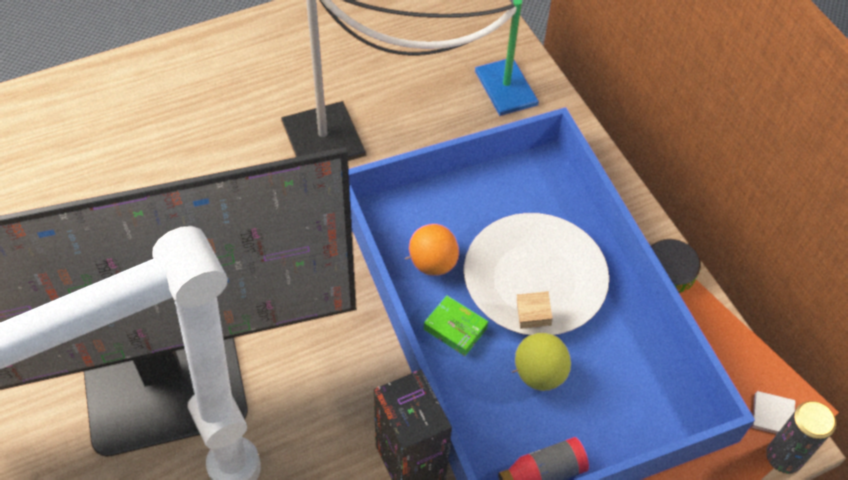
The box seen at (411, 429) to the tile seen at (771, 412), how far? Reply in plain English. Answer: I'd say 0.56 metres.
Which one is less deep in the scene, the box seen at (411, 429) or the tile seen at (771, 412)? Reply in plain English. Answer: Going with the box.
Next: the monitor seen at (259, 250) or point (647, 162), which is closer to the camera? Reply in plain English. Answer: The monitor seen at (259, 250) is in front.
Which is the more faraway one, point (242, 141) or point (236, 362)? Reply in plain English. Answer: Farther: point (242, 141)
